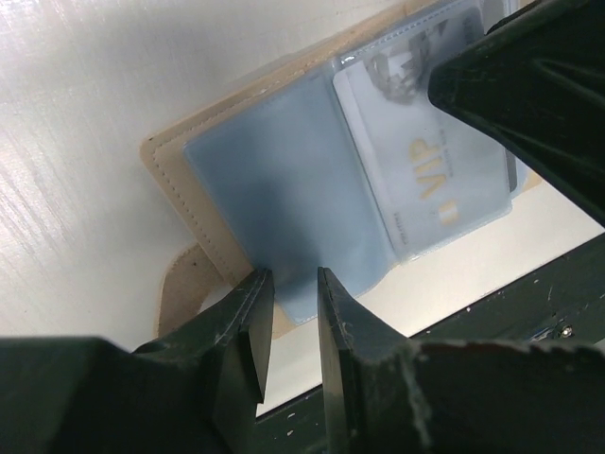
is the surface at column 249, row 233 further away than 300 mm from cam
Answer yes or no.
no

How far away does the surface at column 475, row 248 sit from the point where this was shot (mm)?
approximately 201 mm

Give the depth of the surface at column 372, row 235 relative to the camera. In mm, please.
approximately 161 mm

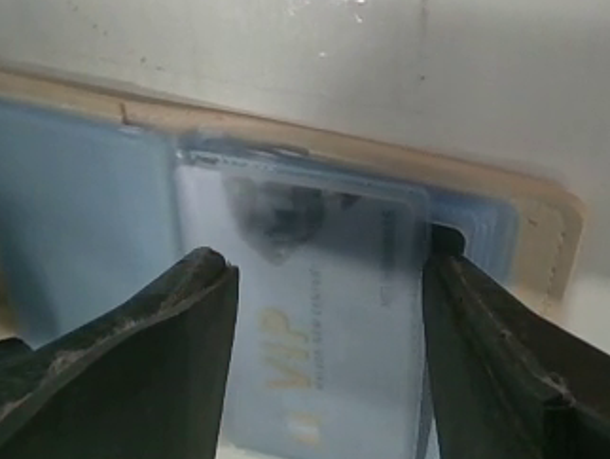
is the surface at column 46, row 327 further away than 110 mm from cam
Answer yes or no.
yes

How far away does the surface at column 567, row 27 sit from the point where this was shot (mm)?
approximately 129 mm

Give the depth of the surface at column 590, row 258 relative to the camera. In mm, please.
approximately 154 mm

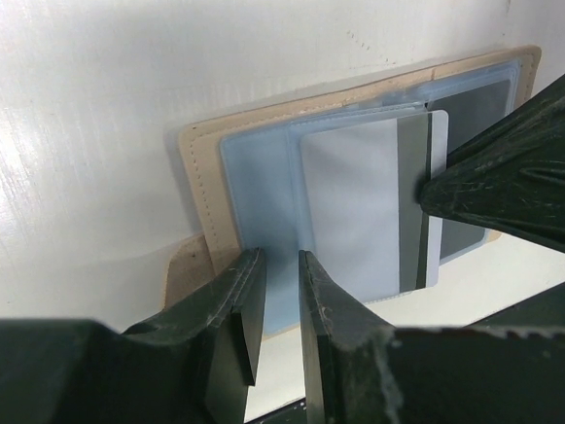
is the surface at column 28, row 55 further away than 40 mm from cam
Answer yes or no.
yes

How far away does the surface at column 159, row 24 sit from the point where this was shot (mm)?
approximately 111 mm

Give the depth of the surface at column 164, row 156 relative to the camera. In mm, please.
approximately 126 mm

